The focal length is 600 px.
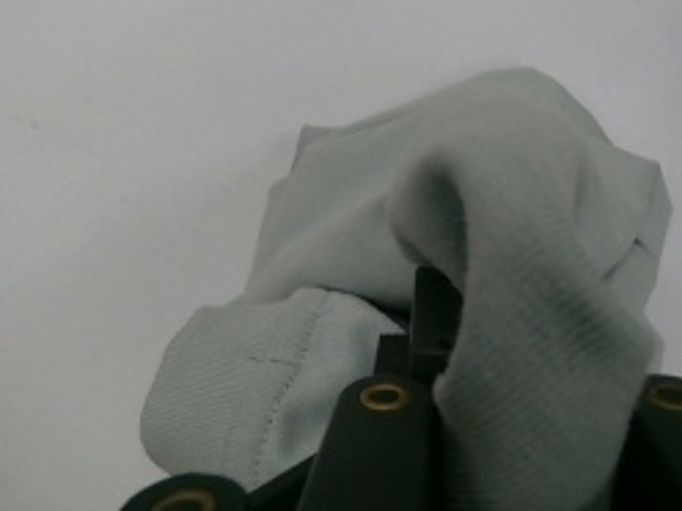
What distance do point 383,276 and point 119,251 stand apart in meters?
0.152

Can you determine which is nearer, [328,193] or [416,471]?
[416,471]

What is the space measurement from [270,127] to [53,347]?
0.429 ft

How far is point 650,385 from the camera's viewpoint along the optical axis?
2.93 inches

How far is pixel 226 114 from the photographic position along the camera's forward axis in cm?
28.7

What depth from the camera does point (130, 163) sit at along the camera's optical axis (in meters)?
0.285

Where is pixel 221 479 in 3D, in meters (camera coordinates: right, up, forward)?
(-0.013, -0.025, 0.067)

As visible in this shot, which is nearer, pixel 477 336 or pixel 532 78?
pixel 477 336

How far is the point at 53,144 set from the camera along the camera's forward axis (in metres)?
0.292

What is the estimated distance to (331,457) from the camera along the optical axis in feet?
0.220

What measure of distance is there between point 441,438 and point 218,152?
230 mm

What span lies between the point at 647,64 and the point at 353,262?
202mm

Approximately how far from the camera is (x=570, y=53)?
0.279 meters

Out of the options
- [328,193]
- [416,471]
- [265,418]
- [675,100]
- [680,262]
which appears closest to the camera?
[416,471]

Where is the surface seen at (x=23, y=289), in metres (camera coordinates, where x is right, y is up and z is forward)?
(-0.132, -0.015, 0.273)

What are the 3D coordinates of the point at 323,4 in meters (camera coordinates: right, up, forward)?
(-0.008, 0.123, 0.300)

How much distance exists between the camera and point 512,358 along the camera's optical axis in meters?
0.067

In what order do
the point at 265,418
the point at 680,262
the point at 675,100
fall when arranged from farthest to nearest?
1. the point at 675,100
2. the point at 680,262
3. the point at 265,418

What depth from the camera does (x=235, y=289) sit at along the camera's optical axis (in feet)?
0.863

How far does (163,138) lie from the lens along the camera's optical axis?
0.287 m

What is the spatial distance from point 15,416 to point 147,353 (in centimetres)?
5.6

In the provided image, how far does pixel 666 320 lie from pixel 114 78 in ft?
0.900
